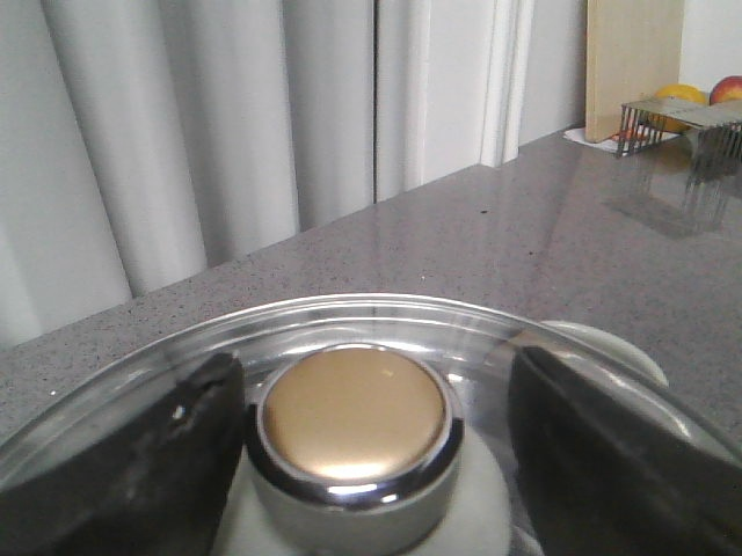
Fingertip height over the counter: 19.1 centimeters
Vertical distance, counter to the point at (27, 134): 15.2 centimeters
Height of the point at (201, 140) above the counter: 10.3 centimeters
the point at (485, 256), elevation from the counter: 0.0 centimeters
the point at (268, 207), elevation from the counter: 2.8 centimeters
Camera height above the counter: 27.7 centimeters
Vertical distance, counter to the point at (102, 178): 10.0 centimeters
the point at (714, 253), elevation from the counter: 0.0 centimeters
